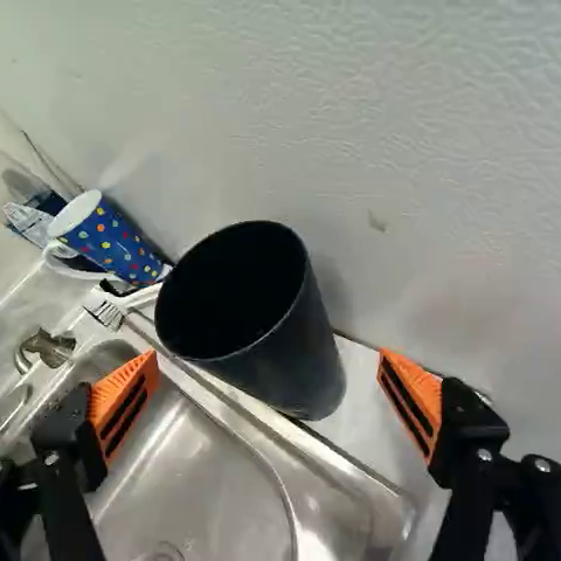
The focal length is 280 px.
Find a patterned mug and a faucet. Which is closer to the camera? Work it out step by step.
Patterned mug: pixel (89, 224), depth ≈ 35.8 cm
Faucet: pixel (53, 350), depth ≈ 42.6 cm
Compare the depths: 35.8 < 42.6
Closer to the camera: patterned mug
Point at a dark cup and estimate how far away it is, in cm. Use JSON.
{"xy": [240, 310], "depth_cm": 20.8}
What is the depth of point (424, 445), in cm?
12.7
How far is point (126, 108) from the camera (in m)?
0.184
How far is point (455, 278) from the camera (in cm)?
13.5
